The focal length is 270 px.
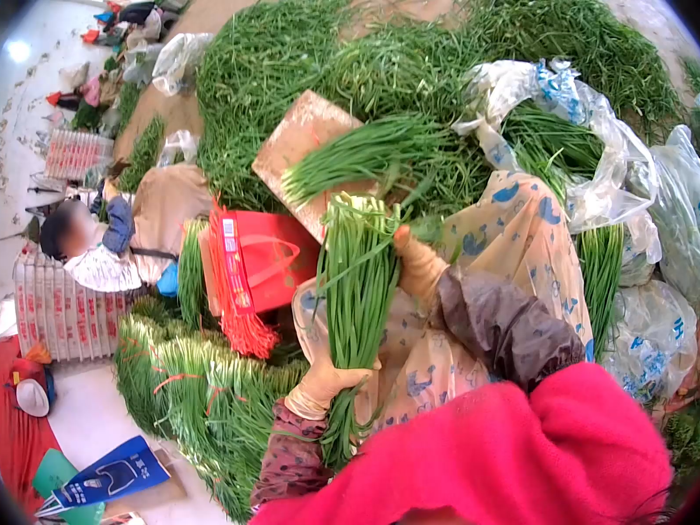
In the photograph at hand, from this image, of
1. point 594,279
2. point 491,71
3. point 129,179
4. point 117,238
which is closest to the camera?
point 594,279

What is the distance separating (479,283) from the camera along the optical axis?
34.7 centimetres

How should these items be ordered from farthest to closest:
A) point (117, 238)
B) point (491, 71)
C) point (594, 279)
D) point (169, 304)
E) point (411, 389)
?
point (169, 304) > point (117, 238) > point (491, 71) > point (594, 279) > point (411, 389)

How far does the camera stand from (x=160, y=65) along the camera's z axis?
1.232 metres

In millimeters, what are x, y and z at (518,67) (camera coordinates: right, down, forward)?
(475, -554, 491)

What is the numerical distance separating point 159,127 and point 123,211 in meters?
1.678

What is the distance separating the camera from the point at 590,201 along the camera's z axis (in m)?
0.431

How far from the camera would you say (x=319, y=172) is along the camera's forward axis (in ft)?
2.156

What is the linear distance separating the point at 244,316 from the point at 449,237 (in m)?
0.527

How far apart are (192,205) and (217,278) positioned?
554mm

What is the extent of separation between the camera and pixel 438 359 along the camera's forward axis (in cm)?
33.0

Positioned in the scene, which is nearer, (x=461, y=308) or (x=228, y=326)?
(x=461, y=308)

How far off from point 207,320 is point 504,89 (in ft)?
4.145

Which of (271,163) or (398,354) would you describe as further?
(271,163)

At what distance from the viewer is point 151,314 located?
3.663 feet

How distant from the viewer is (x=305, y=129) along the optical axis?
0.717 meters

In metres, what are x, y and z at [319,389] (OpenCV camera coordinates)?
(-0.042, 0.174, 0.337)

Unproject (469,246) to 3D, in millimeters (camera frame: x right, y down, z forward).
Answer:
(213, -30, 446)

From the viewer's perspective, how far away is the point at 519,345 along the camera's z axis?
0.836 ft

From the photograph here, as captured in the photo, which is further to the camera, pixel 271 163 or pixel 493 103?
pixel 271 163

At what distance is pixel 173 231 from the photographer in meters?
0.992

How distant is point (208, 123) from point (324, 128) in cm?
96.0

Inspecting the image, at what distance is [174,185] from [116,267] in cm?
44.1
